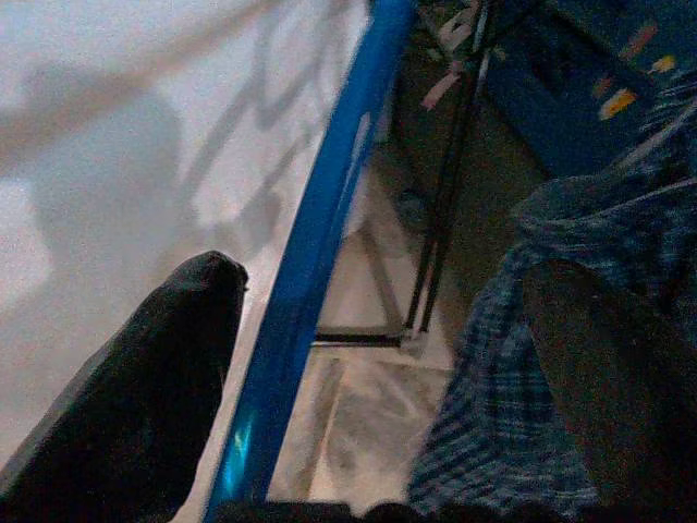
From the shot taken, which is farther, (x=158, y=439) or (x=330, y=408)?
(x=330, y=408)

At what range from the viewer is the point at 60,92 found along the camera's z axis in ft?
0.452

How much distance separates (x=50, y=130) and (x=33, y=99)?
0.037ft

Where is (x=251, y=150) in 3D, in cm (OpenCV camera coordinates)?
(-5.4, -5.8, 24.8)

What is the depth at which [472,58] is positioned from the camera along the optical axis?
679 millimetres

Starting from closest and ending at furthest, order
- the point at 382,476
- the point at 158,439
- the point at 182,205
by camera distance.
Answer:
the point at 158,439
the point at 182,205
the point at 382,476

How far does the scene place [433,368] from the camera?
883mm

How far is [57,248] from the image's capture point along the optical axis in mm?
167

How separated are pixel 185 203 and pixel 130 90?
69 millimetres

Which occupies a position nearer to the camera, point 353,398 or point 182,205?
point 182,205

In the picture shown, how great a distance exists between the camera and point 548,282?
0.093 meters

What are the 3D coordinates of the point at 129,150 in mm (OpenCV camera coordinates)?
(-85, -41, 172)

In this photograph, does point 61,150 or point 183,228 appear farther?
point 183,228

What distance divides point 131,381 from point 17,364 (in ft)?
0.518

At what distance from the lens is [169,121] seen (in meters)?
0.182

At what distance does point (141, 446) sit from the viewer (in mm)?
61

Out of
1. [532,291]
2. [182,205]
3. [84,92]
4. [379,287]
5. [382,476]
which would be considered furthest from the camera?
[379,287]

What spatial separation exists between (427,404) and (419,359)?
94mm

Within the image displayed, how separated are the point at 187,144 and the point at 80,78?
61mm

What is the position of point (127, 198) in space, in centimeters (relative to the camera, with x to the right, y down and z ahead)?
(-9.1, -2.4, 18.4)

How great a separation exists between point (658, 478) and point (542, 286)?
0.041 m

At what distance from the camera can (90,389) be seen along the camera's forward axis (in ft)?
0.197

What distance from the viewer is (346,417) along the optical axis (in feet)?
2.568
